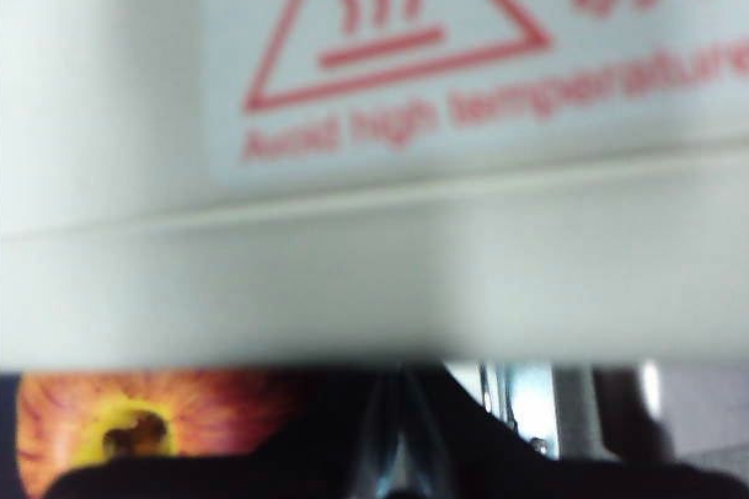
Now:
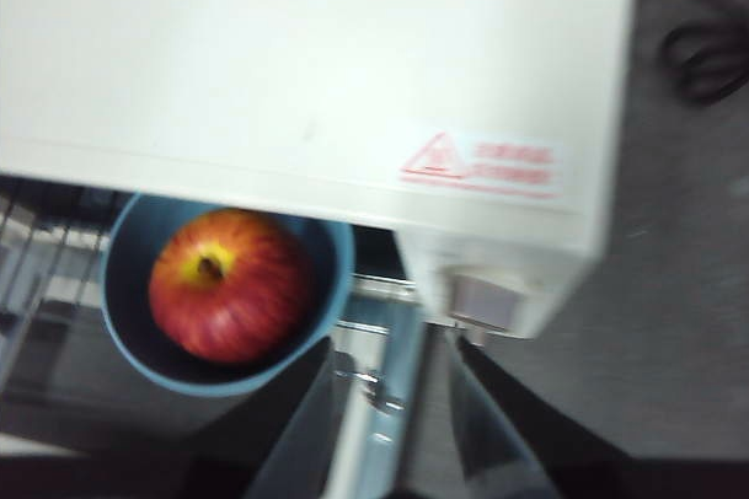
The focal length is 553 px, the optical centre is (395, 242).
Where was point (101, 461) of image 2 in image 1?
on the gripper
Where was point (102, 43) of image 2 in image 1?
out of view
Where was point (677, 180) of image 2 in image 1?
out of view
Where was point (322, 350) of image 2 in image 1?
on the gripper
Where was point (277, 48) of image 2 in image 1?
out of view
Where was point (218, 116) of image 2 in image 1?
out of view
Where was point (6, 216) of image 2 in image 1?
out of view
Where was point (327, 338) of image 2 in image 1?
on the gripper
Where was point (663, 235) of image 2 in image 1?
out of view
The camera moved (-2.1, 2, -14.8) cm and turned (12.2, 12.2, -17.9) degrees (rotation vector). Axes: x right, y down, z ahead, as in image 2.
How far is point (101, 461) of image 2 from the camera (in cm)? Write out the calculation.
Same point in image 1: it moves with the camera, so can't triangulate
Depth by eye ≈ 5.7 cm
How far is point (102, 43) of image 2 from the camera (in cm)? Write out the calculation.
Same point in image 1: out of view, so can't triangulate
Depth by eye ≈ 21.5 cm
